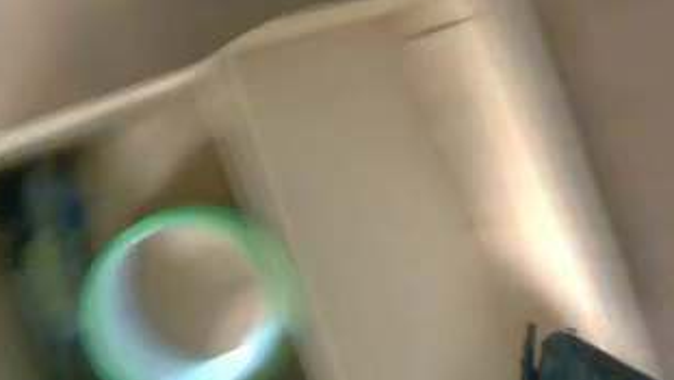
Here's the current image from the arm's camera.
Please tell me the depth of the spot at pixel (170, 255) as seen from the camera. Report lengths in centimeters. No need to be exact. It's 36 centimeters away.
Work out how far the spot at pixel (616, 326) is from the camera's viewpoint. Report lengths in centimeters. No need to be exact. The spot at pixel (616, 326) sits about 39 centimeters away.
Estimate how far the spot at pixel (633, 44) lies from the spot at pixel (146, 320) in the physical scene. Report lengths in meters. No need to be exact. Close to 0.29 meters.
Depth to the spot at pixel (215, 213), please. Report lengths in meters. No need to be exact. 0.35 meters, roughly.
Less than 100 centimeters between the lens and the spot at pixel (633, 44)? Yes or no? Yes.
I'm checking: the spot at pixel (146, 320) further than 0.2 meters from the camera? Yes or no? Yes.
